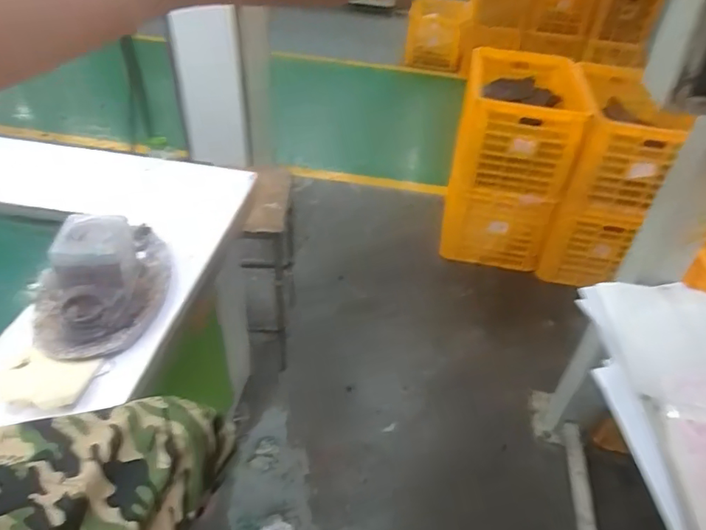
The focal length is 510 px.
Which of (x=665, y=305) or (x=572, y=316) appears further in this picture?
(x=572, y=316)

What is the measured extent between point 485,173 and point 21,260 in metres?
1.556

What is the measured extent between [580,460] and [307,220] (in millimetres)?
1555

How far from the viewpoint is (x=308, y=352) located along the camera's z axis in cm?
181.0

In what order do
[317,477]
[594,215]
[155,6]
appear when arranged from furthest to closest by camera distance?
[594,215] > [317,477] > [155,6]

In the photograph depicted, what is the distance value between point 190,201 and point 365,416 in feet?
2.842

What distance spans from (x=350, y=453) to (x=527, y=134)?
127.9cm

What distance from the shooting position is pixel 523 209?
2049mm

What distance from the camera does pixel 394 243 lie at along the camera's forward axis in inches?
97.06

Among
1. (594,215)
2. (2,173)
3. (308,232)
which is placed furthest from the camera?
(308,232)

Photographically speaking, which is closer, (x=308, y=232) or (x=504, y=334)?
(x=504, y=334)

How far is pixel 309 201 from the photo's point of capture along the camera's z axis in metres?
2.542

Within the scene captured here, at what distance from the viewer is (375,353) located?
2018 mm

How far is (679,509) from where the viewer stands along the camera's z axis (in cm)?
74.7

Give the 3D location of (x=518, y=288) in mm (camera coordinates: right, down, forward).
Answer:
(714, 100, 2175)

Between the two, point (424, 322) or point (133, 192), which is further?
point (424, 322)

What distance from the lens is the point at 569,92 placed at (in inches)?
90.24

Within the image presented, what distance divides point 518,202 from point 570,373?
2.332 feet

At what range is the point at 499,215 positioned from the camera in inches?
81.89

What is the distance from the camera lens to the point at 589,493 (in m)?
1.431

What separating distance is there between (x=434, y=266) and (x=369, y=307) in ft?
1.549

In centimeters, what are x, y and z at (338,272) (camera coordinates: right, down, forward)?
(-6.8, 3.7, 241.8)

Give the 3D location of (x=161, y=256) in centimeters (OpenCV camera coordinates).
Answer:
(-36.6, -1.6, 99.4)
